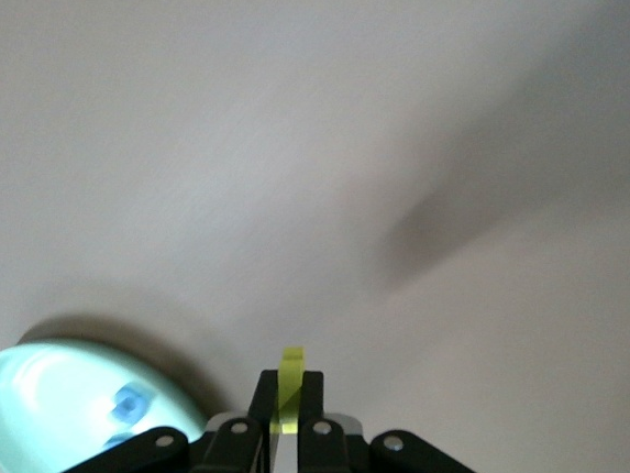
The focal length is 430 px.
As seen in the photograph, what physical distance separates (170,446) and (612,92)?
0.206m

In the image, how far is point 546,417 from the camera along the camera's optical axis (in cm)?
24.1

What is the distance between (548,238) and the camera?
0.660 ft

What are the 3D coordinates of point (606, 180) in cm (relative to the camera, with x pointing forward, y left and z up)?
(18.6, -12.9, 2.5)

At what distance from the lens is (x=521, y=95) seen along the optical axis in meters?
0.180

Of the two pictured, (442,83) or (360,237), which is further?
(360,237)

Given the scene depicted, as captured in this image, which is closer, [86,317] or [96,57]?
[96,57]

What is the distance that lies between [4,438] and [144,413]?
0.138 meters

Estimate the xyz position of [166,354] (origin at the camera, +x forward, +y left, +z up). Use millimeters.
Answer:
(283, 99, -79)

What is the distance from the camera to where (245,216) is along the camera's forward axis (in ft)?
0.758

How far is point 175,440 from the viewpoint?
0.367ft

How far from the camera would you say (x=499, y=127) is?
187 mm

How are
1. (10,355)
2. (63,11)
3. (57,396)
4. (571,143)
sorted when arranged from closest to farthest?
(571,143)
(63,11)
(10,355)
(57,396)

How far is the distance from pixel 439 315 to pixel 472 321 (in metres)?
0.018

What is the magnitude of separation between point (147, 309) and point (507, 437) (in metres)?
0.236

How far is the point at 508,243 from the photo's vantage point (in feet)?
0.677

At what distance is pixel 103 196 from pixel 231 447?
185mm

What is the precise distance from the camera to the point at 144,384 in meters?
0.268

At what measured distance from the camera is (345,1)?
7.12 inches

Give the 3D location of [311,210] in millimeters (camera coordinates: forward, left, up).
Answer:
(221, 2, 13)

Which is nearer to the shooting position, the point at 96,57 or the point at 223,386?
the point at 96,57

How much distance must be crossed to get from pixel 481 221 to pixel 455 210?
0.013 meters

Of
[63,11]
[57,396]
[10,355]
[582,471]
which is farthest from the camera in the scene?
[57,396]
